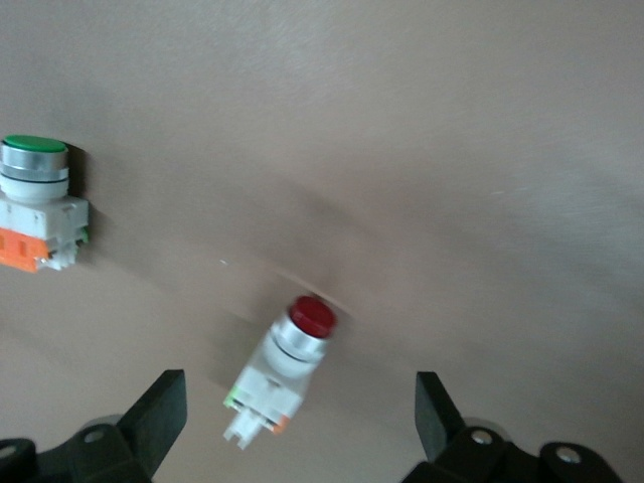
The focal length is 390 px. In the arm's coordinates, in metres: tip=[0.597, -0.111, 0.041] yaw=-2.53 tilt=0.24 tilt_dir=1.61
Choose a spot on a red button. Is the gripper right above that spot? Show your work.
Red button: at (286, 362)
Going straight down, the gripper lands at: (310, 361)
Offset right in the image ≈ -0.011 m
Offset up in the image ≈ -0.001 m
Image right, in the arm's axes = (cos(yaw), sin(yaw)) = (cos(-2.53), sin(-2.53)) = (-0.819, -0.574)
Image up, in the arm's axes = (-sin(yaw), cos(yaw)) = (0.574, -0.819)
Move = offset right × image right + offset up × image up = -0.011 × (-0.819, -0.574) + (-0.001) × (0.574, -0.819) = (0.008, 0.007) m
Goal = tip + move = (0.597, -0.111) + (0.008, 0.007) = (0.605, -0.104) m
Length of the move = √(0.008² + 0.007²) = 0.011 m
Lined up (within 0.02 m)? 0.011 < 0.02, so yes
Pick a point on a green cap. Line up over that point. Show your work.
Green cap: at (35, 144)
Going straight down, the gripper lands at: (310, 361)
Offset right in the image ≈ -0.132 m
Offset up in the image ≈ 0.103 m
Image right, in the arm's axes = (cos(yaw), sin(yaw)) = (cos(-2.53), sin(-2.53)) = (-0.819, -0.574)
Image up, in the arm's axes = (-sin(yaw), cos(yaw)) = (0.574, -0.819)
Move = offset right × image right + offset up × image up = -0.132 × (-0.819, -0.574) + 0.103 × (0.574, -0.819) = (0.167, -0.009) m
Goal = tip + move = (0.597, -0.111) + (0.167, -0.009) = (0.764, -0.120) m
Length of the move = √(0.167² + (-0.009)²) = 0.167 m
Already lined up (within 0.02 m)? 0.167 ≥ 0.02, so no
